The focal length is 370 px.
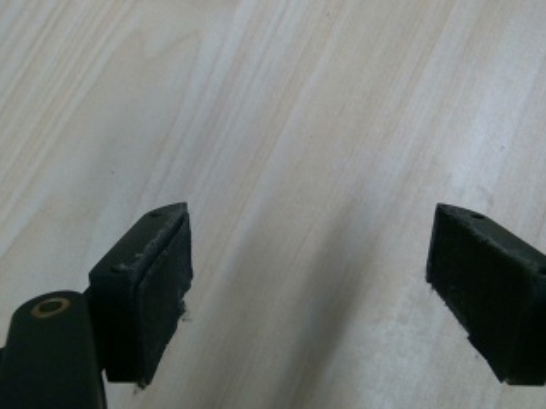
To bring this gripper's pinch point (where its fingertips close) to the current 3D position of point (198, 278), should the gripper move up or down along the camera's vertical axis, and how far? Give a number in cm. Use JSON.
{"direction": "down", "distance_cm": 2.0}

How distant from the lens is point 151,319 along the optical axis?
0.072 metres

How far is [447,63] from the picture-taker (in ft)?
0.476

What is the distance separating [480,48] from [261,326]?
0.453ft

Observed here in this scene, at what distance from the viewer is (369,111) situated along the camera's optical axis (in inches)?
5.63

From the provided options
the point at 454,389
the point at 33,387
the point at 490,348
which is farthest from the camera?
the point at 454,389

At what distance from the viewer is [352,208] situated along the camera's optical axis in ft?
0.454

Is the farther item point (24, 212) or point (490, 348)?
point (24, 212)

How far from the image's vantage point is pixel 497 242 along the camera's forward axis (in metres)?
0.075

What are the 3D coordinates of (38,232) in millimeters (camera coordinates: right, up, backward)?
(-87, -11, -139)

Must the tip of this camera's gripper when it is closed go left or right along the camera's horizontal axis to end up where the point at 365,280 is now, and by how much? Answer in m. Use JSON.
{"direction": "right", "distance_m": 0.023}

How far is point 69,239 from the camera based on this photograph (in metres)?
0.138

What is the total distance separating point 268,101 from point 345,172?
0.133 ft

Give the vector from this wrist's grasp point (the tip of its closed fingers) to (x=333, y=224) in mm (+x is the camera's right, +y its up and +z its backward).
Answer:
(11, 0, -24)

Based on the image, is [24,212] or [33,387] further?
[24,212]

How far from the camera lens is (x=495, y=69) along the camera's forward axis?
0.145 meters

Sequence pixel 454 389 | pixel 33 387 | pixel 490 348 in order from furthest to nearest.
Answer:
pixel 454 389, pixel 490 348, pixel 33 387

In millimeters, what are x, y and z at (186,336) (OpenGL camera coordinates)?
(-31, -48, -133)

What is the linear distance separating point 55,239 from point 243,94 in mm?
89

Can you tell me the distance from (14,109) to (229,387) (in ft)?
0.439

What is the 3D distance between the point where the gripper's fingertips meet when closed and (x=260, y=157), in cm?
4.1

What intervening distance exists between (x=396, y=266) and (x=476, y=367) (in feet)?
0.149

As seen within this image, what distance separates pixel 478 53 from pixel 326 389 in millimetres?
142

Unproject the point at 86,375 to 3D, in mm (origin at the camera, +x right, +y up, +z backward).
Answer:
(-26, -24, -51)

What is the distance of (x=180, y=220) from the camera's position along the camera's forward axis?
89 mm

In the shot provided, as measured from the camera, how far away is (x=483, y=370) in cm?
13.1
